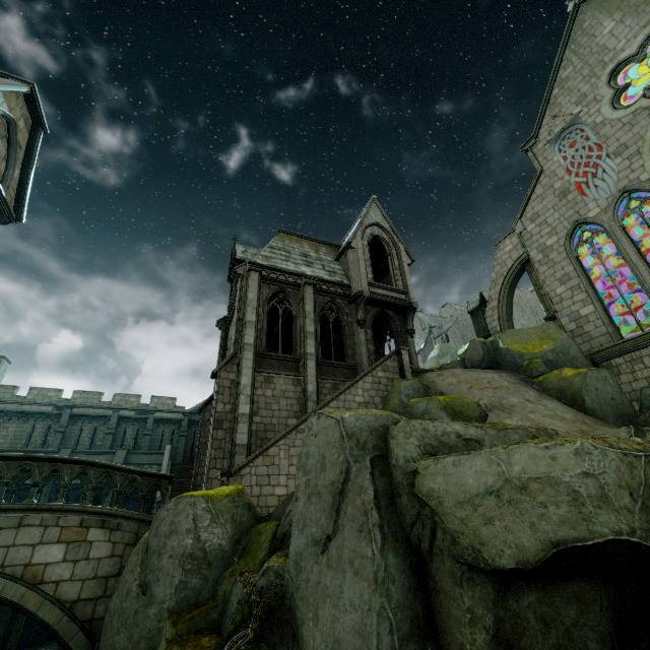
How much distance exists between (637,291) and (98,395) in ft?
143

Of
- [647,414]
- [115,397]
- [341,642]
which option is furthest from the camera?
[115,397]

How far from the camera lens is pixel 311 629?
524 centimetres

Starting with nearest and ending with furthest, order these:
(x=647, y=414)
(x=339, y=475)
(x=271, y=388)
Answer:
(x=339, y=475)
(x=647, y=414)
(x=271, y=388)

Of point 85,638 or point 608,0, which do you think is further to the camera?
point 608,0

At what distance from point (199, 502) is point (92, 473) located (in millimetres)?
4165

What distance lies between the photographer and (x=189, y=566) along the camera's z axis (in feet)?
23.2

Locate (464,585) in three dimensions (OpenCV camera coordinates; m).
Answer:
(1.77, 3.30, 4.12)

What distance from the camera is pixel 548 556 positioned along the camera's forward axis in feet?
11.5

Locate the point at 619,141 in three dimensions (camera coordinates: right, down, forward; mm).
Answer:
(14772, -9210, 16328)

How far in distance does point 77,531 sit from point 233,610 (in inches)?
220

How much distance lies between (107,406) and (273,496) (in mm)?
24086

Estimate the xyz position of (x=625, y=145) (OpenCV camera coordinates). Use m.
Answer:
(14.82, -8.85, 16.05)

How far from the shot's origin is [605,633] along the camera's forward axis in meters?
3.50

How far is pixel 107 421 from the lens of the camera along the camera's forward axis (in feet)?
92.4

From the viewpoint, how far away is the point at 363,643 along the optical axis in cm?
455

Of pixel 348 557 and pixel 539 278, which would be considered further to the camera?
pixel 539 278

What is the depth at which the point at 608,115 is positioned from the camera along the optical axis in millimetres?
16922

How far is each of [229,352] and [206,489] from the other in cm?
1000

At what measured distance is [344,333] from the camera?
65.1 feet

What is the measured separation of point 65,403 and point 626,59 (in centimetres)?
4352

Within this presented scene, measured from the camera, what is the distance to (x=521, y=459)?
3936mm

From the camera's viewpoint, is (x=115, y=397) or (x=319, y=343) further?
(x=115, y=397)
